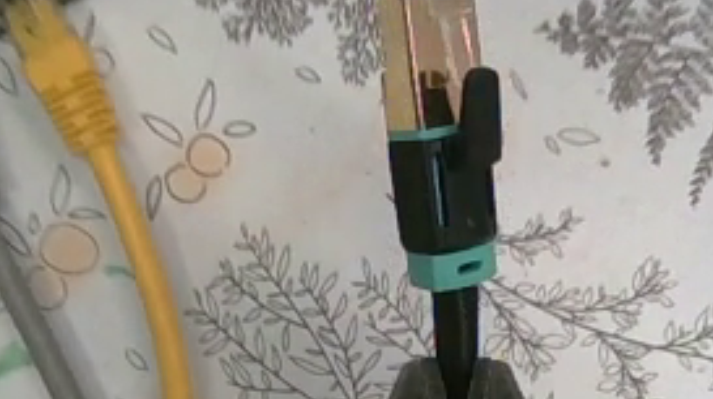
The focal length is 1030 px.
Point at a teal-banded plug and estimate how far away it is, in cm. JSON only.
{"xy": [437, 87], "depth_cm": 13.3}
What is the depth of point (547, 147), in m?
0.233
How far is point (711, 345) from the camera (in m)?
0.235
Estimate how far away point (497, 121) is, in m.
0.136
